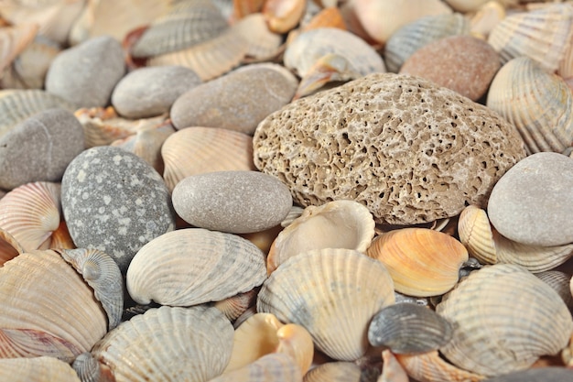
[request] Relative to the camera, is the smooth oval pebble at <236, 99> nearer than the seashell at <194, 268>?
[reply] no
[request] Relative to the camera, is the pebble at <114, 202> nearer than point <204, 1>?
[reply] yes
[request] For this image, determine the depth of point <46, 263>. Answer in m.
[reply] Looks like 0.168 m.
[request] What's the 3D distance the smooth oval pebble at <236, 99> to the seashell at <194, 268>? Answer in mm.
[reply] Approximately 58 mm.
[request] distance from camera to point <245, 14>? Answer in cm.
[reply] Point <245, 14> sits about 26.8 cm away.
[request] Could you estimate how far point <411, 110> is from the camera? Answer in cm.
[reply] Somewhere near 18.2 cm.
